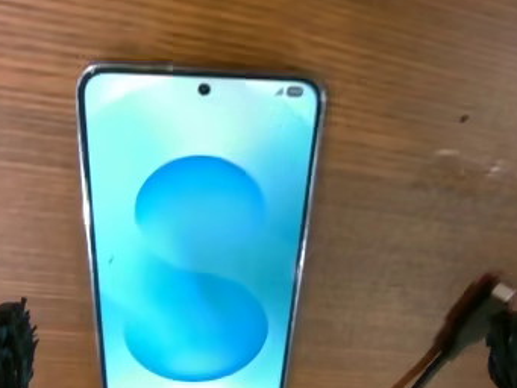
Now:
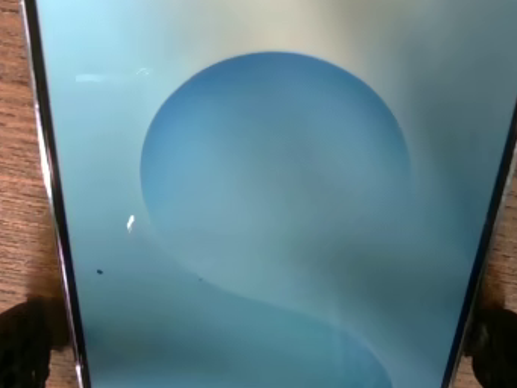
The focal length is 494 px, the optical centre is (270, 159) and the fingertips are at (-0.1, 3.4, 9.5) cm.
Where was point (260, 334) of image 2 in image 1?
[190, 290]
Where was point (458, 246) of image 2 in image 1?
[289, 238]
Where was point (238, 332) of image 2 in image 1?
[178, 290]
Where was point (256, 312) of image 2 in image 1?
[188, 278]
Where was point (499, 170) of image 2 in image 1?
[306, 201]
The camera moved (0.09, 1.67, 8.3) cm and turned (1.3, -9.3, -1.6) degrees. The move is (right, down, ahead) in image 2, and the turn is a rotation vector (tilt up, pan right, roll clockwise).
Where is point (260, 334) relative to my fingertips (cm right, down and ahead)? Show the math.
Match in image 1: (190, 290)
Lens distortion: small
Corrected for the turn = (190, 290) rotated by (-1.3, 9.3, 1.6) degrees = (267, 299)
Shift in y = 299 - 334 = -35 px
Pixels from centre = 299 - 159 = 140 px
Depth = (focal length * move down - pixels from centre * move ahead) / shift = (494 * 1.67 - 140 * 8.3) / (-35) = (824.98 - 1162) / (-35) = -337.02 / (-35) = 9.6 cm
Right of the camera = (x - centre x) * depth / focal length = (260 - 270) * 9.6 / 494 = -0.2 cm
Down from the camera = (y - centre y) * depth / focal length = (334 - 159) * 9.6 / 494 = 3.4 cm
From the fingertips = (right, down, depth) - fingertips = (-0.2, 3.4, 9.6) - (-0.1, 3.4, 9.5) = (-0.1, 0.0, 0.1) cm
Between the fingers? yes
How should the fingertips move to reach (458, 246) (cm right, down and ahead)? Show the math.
Match in image 1: (289, 238)
Lens distortion: small
Corrected for the turn = (289, 238) rotated by (-1.3, 9.3, 1.6) degrees = (368, 253)
Shift in x = 368 - 458 = -90 px
Pixels from centre = 368 - 270 = 98 px
Depth = (focal length * move right - pixels from centre * move ahead) / shift = (494 * 0.09 - 98 * 8.3) / (-90) = (44.46 - 813.4) / (-90) = -768.94 / (-90) = 8.5 cm
Right of the camera = (x - centre x) * depth / focal length = (458 - 270) * 8.5 / 494 = 3.2 cm
Down from the camera = (y - centre y) * depth / focal length = (246 - 159) * 8.5 / 494 = 1.5 cm
From the fingertips = (right, down, depth) - fingertips = (3.2, 1.5, 8.5) - (-0.1, 3.4, 9.5) = (3.3, -1.9, -1.0) cm
Between the fingers? no
